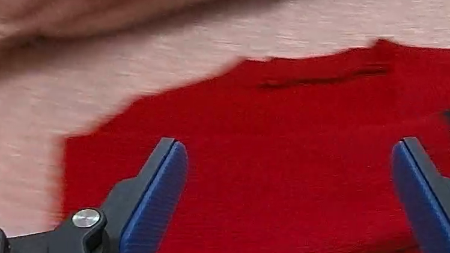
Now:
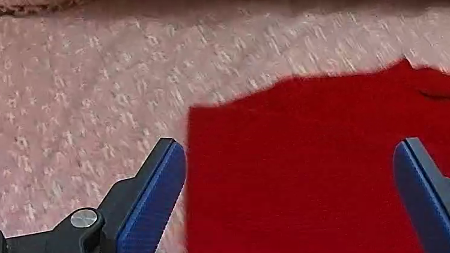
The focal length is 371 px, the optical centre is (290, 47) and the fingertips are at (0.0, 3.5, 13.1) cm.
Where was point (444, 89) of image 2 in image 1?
[289, 76]
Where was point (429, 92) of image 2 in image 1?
[274, 82]
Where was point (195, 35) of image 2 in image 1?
[69, 78]
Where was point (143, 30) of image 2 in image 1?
[31, 84]
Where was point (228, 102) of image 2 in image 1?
[92, 131]
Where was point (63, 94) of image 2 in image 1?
out of view
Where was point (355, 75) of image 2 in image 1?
[195, 83]
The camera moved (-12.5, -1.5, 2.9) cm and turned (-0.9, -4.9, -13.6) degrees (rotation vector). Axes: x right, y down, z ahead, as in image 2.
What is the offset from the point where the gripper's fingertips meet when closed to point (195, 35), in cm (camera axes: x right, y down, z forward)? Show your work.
Same point in image 1: (69, 78)
Lens distortion: too large to triangulate
Depth ~ 34.9 cm
Right of the camera ~ -9.1 cm
Down from the camera ~ -1.2 cm
From the fingertips = (right, down, depth) - fingertips = (-9.1, -1.2, 34.9) - (0.0, 3.5, 13.1) = (-9.1, -4.7, 21.8) cm
If I closed now, would that point be between the fingertips? no
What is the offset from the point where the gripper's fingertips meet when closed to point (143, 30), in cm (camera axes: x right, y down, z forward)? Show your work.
Same point in image 1: (31, 84)
Lens distortion: too large to triangulate
Depth ~ 34.6 cm
Right of the camera ~ -14.4 cm
Down from the camera ~ -1.7 cm
From the fingertips = (right, down, depth) - fingertips = (-14.4, -1.7, 34.6) - (0.0, 3.5, 13.1) = (-14.4, -5.2, 21.5) cm
If I closed now, would that point be between the fingertips? no
